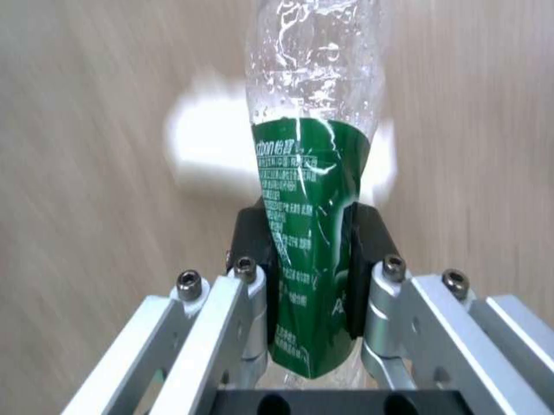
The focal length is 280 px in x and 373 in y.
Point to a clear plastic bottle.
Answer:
(312, 173)

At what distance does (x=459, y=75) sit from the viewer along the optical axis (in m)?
0.408

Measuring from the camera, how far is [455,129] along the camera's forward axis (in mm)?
382

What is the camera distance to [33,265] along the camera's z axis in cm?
38.9

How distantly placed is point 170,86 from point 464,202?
448 millimetres

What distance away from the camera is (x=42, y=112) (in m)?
0.474

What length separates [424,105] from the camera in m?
0.398

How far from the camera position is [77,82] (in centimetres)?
48.6

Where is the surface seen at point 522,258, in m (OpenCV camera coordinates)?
(0.282, 0.047, 0.324)

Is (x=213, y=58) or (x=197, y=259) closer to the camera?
(x=197, y=259)

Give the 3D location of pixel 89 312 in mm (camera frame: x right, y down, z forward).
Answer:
(-245, 104, 360)

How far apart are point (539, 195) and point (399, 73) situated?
0.211 metres

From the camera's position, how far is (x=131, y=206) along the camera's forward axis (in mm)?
401

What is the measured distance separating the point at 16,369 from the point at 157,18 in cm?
45.3

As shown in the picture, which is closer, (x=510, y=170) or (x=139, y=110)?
(x=510, y=170)

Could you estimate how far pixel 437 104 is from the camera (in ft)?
1.302

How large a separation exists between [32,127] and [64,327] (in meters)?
0.278
